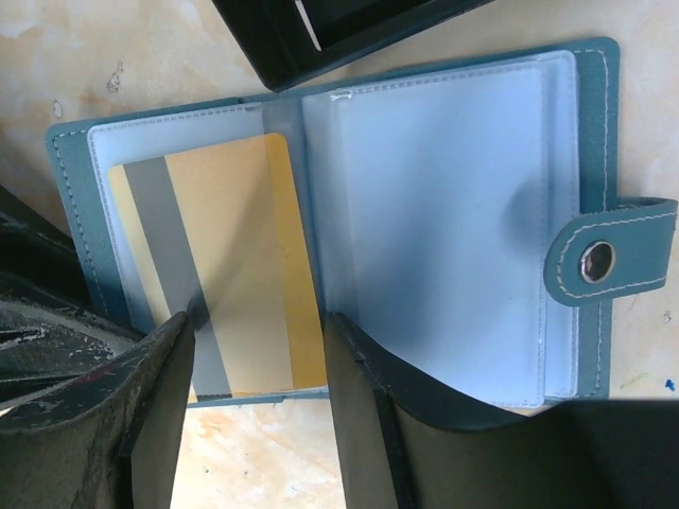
1. how far is the wallet seen at (393, 198) off the gripper centerline, left or right? I need it in cm.
right by 3.8 centimetres
2. how much further does the gripper need to advance to be level with the wallet seen at (393, 198)
I need it in cm.
around 1.7 centimetres
